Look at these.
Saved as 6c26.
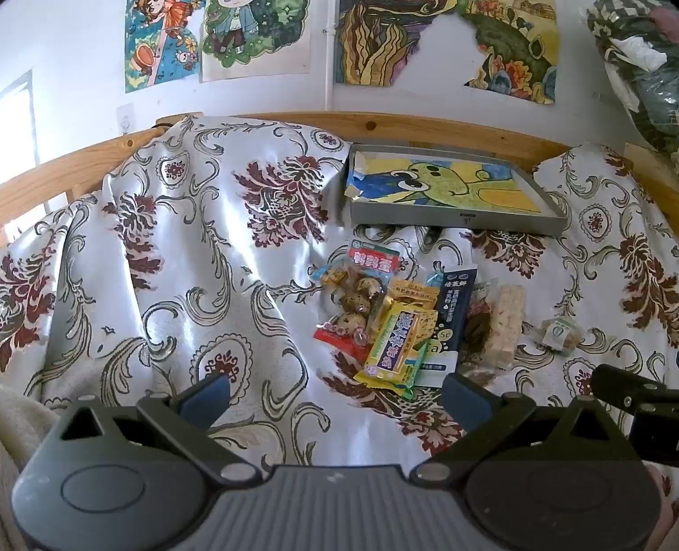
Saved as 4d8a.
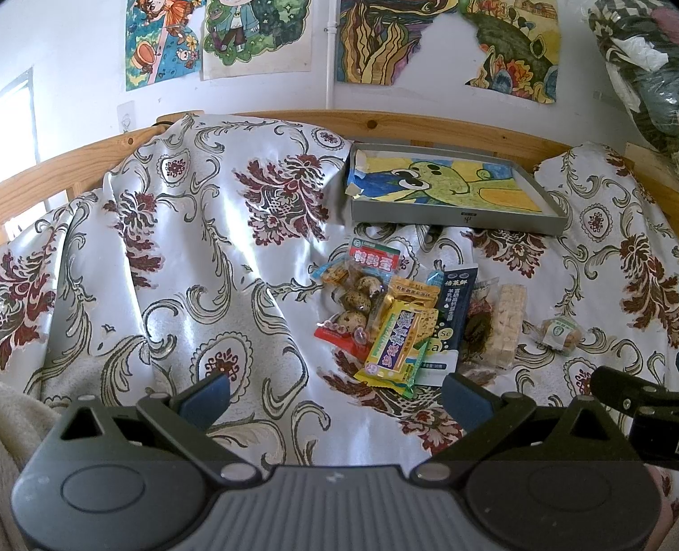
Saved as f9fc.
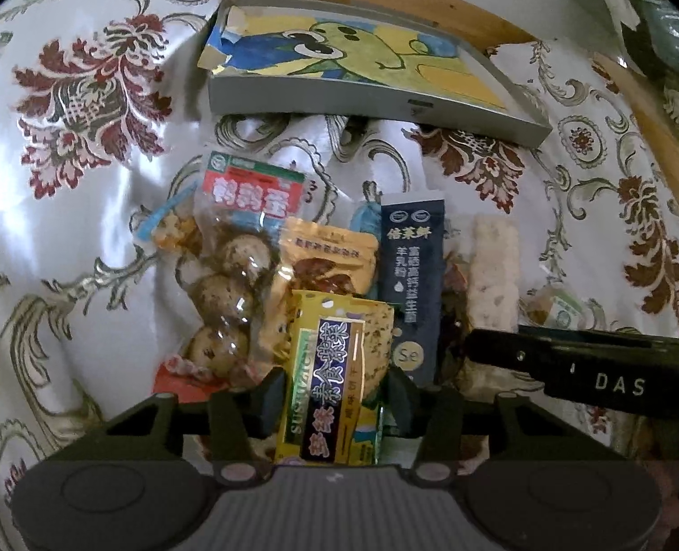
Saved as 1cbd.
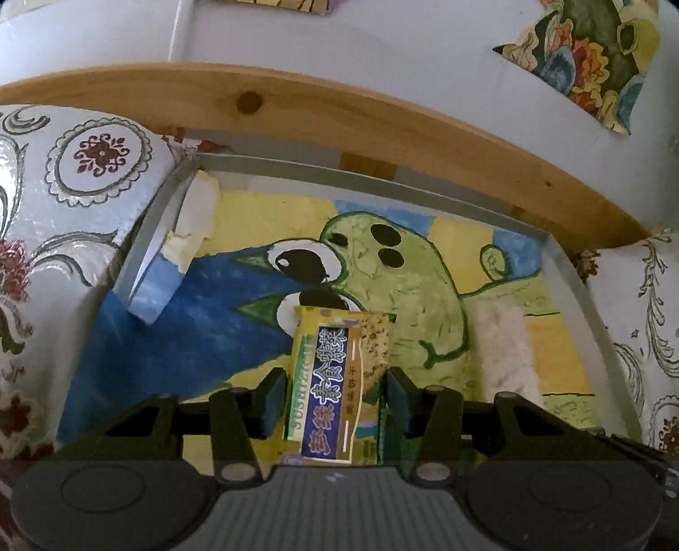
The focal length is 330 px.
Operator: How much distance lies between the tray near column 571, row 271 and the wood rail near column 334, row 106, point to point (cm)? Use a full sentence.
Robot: The direct distance between the tray near column 571, row 271 and the wood rail near column 334, row 106 works out to 26.5 cm.
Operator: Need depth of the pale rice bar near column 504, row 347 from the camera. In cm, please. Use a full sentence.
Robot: From the lens, the pale rice bar near column 504, row 347 is about 18.2 cm away.
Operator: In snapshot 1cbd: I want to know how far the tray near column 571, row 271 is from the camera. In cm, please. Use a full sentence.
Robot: In camera coordinates, the tray near column 571, row 271 has a depth of 26.8 cm.
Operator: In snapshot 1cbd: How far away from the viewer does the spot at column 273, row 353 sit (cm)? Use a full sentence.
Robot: The spot at column 273, row 353 has a depth from the camera of 17.6 cm.
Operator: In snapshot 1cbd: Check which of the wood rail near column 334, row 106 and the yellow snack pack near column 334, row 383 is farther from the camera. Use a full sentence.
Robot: Between the wood rail near column 334, row 106 and the yellow snack pack near column 334, row 383, the more distant from the lens is the wood rail.
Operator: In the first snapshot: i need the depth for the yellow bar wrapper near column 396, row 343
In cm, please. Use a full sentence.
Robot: The estimated depth of the yellow bar wrapper near column 396, row 343 from the camera is 31.7 cm.
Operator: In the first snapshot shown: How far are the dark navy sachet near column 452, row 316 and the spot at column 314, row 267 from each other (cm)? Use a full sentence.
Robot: The real-world distance between the dark navy sachet near column 452, row 316 and the spot at column 314, row 267 is approximately 18.5 cm.
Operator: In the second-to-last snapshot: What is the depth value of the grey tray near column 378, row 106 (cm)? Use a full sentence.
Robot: The depth of the grey tray near column 378, row 106 is 24.5 cm.
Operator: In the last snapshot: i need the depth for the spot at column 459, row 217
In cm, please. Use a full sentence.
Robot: The z-distance from the camera to the spot at column 459, row 217 is 28.7 cm.
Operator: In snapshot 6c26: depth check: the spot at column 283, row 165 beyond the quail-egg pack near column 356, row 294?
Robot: Yep
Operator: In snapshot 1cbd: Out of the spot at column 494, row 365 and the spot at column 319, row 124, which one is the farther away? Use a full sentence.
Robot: Looking at the spot at column 494, row 365 and the spot at column 319, row 124, the one further back is the spot at column 319, row 124.
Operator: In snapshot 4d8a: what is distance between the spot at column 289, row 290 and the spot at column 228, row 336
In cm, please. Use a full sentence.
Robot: Measured in 3D, the distance from the spot at column 289, row 290 to the spot at column 228, row 336 is 9.5 cm.
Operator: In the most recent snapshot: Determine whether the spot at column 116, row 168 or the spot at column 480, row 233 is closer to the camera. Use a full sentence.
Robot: The spot at column 116, row 168 and the spot at column 480, row 233 differ in depth, and the closer of them is the spot at column 116, row 168.
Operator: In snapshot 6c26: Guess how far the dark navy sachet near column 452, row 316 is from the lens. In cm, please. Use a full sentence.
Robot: The camera is separated from the dark navy sachet near column 452, row 316 by 34.1 cm.
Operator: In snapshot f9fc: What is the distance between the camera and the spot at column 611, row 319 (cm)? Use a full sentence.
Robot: The spot at column 611, row 319 appears at a camera distance of 23.3 cm.
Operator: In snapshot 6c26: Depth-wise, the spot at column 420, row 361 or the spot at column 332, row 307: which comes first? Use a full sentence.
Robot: Between the spot at column 420, row 361 and the spot at column 332, row 307, the one closer to the camera is the spot at column 420, row 361.
